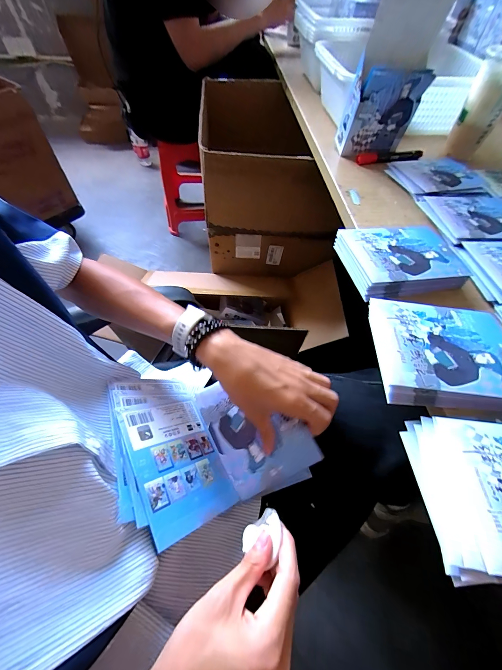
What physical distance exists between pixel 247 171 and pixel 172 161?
78.1 centimetres

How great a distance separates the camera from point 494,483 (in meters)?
0.217

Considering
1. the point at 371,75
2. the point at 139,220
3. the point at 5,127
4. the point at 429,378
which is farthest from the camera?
the point at 139,220

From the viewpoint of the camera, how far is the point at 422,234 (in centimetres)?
38.3

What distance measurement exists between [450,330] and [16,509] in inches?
16.41

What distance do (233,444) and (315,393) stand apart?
0.127 meters

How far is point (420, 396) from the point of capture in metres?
0.266

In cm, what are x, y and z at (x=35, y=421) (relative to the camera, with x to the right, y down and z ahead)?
(-17.9, 7.2, 23.1)

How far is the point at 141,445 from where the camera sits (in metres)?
0.295

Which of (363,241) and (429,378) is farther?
(363,241)

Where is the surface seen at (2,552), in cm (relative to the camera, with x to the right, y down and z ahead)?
(-17.3, 15.1, 19.3)

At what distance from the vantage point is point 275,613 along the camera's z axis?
0.199 metres

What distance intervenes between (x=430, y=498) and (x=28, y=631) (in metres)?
0.307

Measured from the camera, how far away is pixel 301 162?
2.061 feet

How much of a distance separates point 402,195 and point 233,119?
30.41 inches

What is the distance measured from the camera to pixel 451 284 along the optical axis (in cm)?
35.2

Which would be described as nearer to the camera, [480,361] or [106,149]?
[480,361]

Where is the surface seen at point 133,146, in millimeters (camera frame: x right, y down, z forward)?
(-854, -1367, 2012)

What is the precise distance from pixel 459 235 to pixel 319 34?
612mm

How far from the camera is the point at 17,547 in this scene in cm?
20.0

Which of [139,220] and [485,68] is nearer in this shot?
[485,68]

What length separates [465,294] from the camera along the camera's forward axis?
14.32 inches

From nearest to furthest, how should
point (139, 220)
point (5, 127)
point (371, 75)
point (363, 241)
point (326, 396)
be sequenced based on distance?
point (326, 396), point (363, 241), point (371, 75), point (5, 127), point (139, 220)
